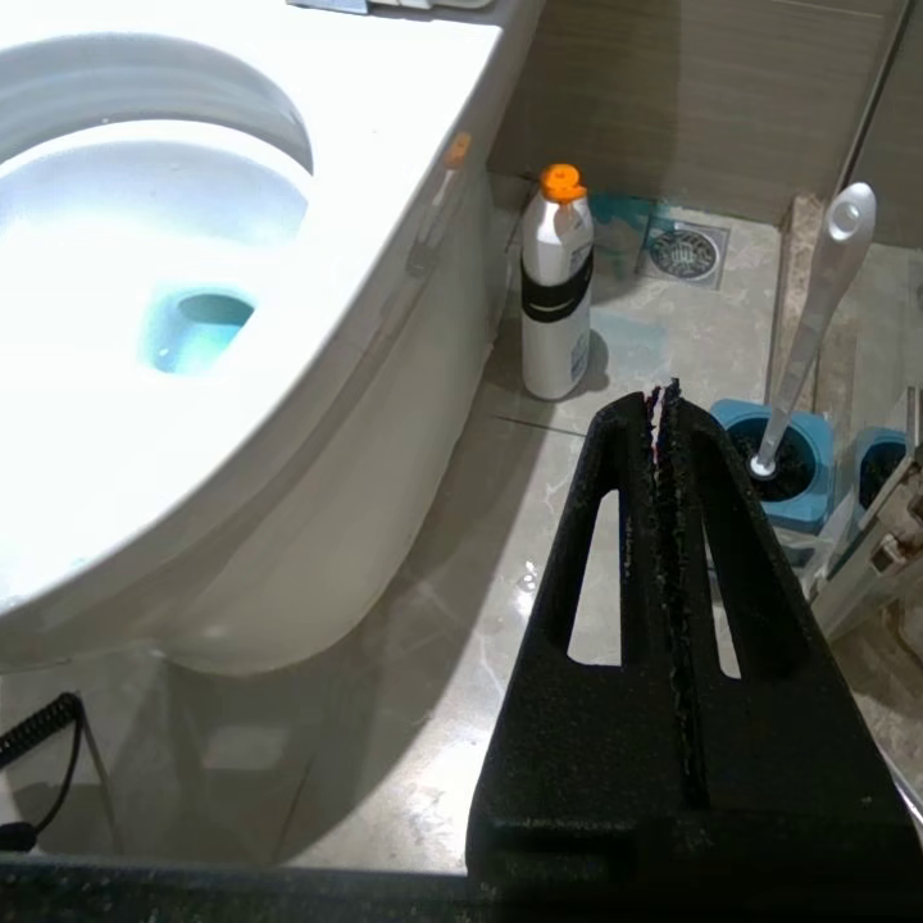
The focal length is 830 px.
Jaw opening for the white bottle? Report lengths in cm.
6.0
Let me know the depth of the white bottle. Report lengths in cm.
68.2
